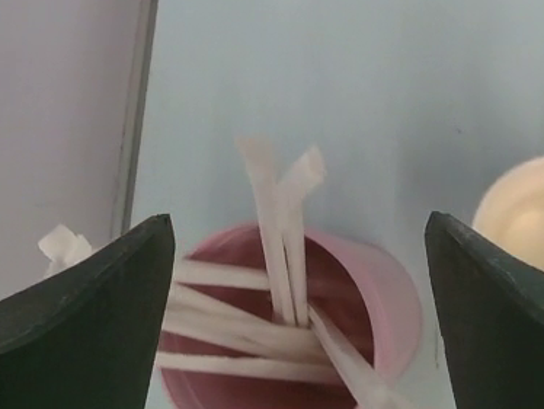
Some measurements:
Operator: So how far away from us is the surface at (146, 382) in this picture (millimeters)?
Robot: 132 mm
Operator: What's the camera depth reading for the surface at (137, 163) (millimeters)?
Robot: 475 mm
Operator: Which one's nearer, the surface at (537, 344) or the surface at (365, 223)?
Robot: the surface at (537, 344)
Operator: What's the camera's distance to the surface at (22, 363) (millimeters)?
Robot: 75 mm
